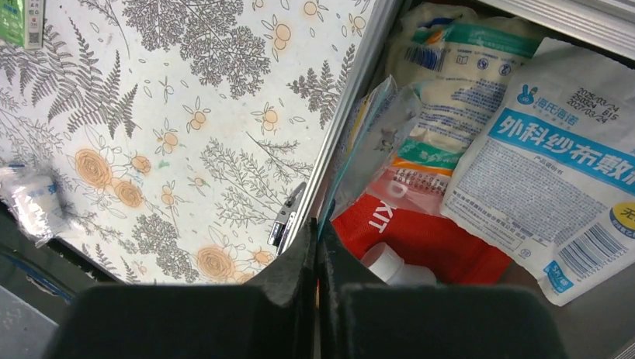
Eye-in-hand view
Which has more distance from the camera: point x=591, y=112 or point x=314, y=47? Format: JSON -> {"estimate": "point x=314, y=47"}
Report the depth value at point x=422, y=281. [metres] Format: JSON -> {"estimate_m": 0.233}
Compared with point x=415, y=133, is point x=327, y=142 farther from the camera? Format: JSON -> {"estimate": false}
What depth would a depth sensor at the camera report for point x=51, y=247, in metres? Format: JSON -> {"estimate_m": 0.381}
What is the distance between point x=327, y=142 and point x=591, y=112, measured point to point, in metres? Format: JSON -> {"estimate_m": 0.116}
